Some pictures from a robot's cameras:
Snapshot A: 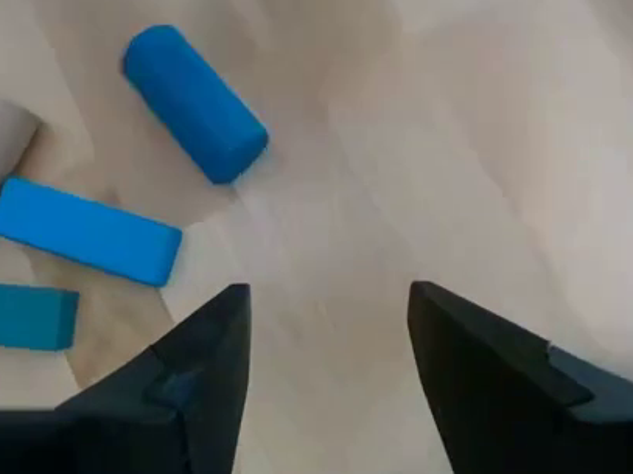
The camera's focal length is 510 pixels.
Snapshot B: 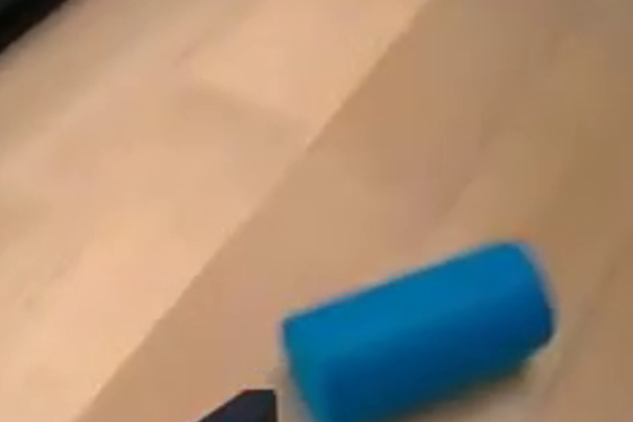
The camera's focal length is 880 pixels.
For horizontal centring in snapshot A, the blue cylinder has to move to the right.
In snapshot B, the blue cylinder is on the right.
